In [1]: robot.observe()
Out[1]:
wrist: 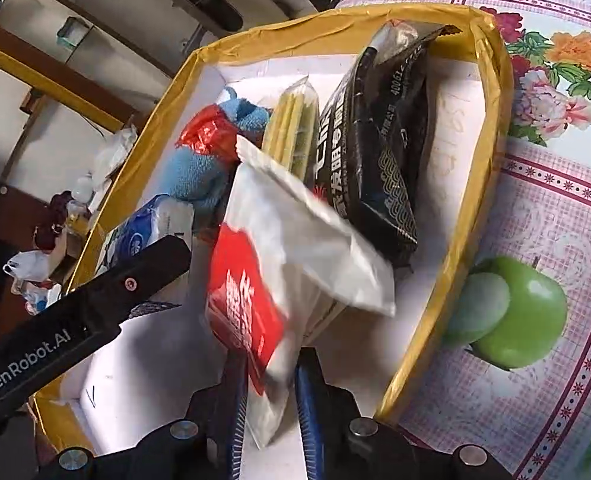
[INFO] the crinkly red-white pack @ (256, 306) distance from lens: 11.0 cm.
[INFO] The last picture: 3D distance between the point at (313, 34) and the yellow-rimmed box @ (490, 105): 13.1 cm.
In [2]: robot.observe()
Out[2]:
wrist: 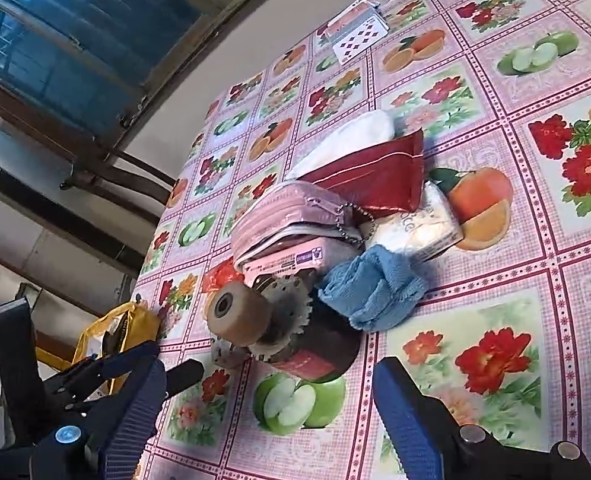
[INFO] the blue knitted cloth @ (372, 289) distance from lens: 19.5 cm.
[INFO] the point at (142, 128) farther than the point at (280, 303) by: 153.6 cm.
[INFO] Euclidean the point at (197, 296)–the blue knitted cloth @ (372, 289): 28.6 cm.
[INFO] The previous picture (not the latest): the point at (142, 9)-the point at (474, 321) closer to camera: The point at (474, 321).
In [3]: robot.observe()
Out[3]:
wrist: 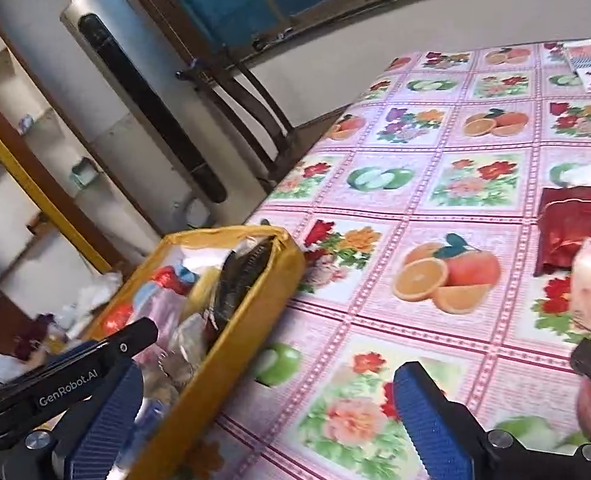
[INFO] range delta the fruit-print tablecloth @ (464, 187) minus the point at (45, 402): 21.2 cm.
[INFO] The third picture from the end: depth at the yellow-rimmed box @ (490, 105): 10.5 cm.
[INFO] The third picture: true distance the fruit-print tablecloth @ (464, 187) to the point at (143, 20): 209.3 cm.
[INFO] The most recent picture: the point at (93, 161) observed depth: 178.2 cm.
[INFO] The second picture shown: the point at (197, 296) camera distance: 42.9 cm.
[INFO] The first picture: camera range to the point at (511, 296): 12.3 cm.
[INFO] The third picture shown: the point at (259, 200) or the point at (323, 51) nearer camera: The point at (323, 51).
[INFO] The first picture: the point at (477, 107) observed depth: 15.0 cm.
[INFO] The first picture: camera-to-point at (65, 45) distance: 134.6 cm.
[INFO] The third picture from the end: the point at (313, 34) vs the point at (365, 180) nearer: The point at (365, 180).
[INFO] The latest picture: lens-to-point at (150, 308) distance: 30.2 cm.
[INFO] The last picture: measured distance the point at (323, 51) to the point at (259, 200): 103.7 cm.
